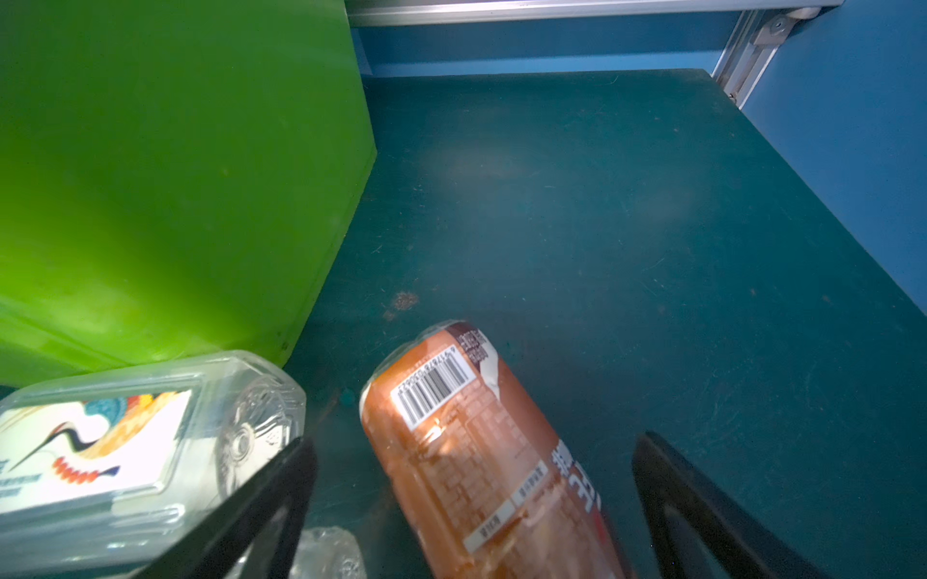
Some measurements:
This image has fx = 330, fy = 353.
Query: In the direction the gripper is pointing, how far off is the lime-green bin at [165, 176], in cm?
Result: 4.4 cm or so.
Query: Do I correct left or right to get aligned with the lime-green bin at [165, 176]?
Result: I'm going with left.
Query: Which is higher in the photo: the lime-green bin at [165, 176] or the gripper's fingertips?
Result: In the photo, the lime-green bin at [165, 176] appears higher than the gripper's fingertips.
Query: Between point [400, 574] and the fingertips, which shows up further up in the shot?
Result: In the shot, the fingertips appear further up.
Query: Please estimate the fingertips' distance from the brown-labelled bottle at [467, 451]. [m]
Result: I'd put it at 0.005 m.
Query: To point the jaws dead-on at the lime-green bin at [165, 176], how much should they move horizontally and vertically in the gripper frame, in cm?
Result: It's 9.4 cm left and 6.5 cm up in the gripper's frame.
